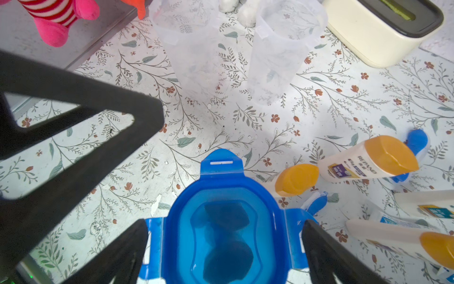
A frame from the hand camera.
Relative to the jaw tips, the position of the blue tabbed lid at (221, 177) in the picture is higher.
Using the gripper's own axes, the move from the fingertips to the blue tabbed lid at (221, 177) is 0 centimeters left, 1 centimeter up and 3 centimeters forward.
